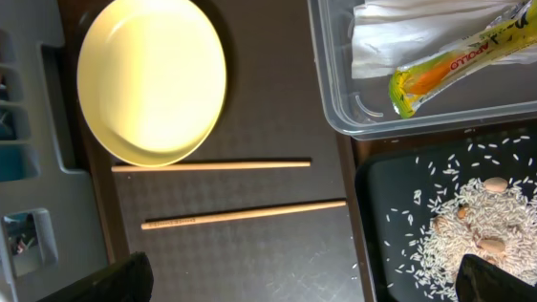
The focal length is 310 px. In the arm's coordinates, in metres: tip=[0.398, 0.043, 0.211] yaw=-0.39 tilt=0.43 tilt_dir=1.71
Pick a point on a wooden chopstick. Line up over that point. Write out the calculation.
Wooden chopstick: at (261, 212)
Where the gripper would land: (350, 192)
Offset right in the picture ≈ -0.092 m
Offset up in the picture ≈ -0.026 m
Picture right, in the arm's axes = (cos(yaw), sin(yaw)) = (cos(-0.39), sin(-0.39)) = (0.925, -0.380)
Picture up, in the arm's axes = (-sin(yaw), cos(yaw)) = (0.380, 0.925)
Move = offset right · picture right + offset up · picture up = -0.092 · (0.925, -0.380) + (-0.026) · (0.380, 0.925) = (-0.095, 0.011) m
Goal = tip + move = (0.398, 0.043) + (-0.095, 0.011) = (0.303, 0.054) m
Distance to move = √((-0.095)² + 0.011²) = 0.096 m
Lined up already (within 0.02 m)? 0.096 ≥ 0.02, so no
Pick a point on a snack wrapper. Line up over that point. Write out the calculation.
Snack wrapper: at (422, 77)
Where the gripper would land: (350, 192)
Offset right in the picture ≈ 0.059 m
Offset up in the picture ≈ 0.101 m
Picture right, in the arm's axes = (cos(yaw), sin(yaw)) = (cos(-0.39), sin(-0.39)) = (0.925, -0.380)
Picture up, in the arm's axes = (-sin(yaw), cos(yaw)) = (0.380, 0.925)
Move = offset right · picture right + offset up · picture up = 0.059 · (0.925, -0.380) + 0.101 · (0.380, 0.925) = (0.093, 0.071) m
Goal = tip + move = (0.398, 0.043) + (0.093, 0.071) = (0.491, 0.114) m
Distance to move = √(0.093² + 0.071²) = 0.117 m
Lined up already (within 0.02 m)? 0.117 ≥ 0.02, so no
